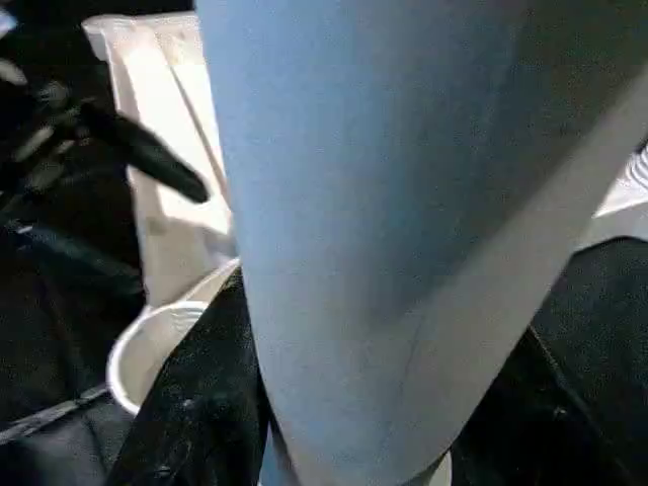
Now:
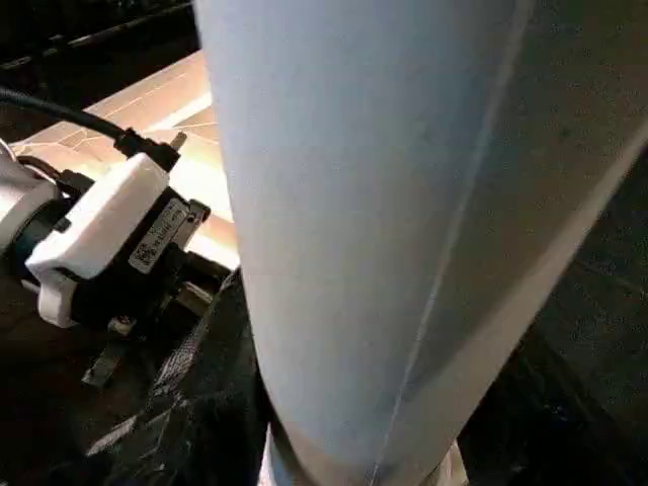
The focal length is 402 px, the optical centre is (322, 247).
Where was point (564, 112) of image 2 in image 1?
on the gripper
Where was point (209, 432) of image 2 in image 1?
on the gripper
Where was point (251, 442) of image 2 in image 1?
on the gripper
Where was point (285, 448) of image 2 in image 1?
on the gripper
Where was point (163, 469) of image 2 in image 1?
on the gripper
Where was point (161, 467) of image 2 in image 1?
on the gripper
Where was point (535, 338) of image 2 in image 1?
on the gripper
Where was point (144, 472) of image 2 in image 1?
on the gripper
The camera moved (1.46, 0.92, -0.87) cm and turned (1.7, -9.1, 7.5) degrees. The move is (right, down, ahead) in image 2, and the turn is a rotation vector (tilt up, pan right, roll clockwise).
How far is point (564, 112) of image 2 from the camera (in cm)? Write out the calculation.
Match in image 1: it moves with the camera, so can't triangulate
Depth ≈ 3.8 cm
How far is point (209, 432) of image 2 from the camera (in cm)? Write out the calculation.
Match in image 1: it moves with the camera, so can't triangulate
Depth ≈ 6.4 cm
